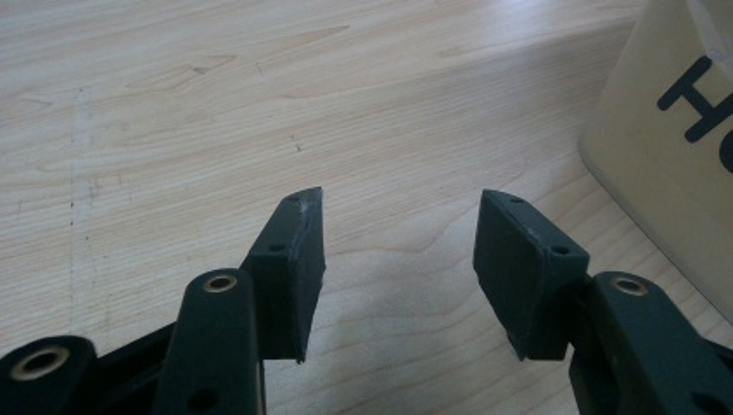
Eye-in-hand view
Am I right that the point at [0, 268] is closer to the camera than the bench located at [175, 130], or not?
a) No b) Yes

b

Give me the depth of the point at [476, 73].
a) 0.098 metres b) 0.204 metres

b

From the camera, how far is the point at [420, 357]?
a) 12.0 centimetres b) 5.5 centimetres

a

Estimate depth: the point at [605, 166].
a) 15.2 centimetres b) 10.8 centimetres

a

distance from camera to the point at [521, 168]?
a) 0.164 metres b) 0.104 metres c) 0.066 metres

a

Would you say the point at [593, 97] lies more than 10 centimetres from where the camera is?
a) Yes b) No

a

